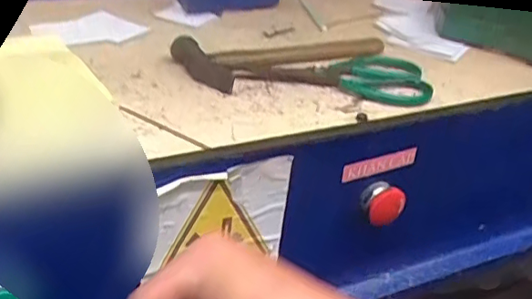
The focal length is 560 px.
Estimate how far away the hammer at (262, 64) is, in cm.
54.3
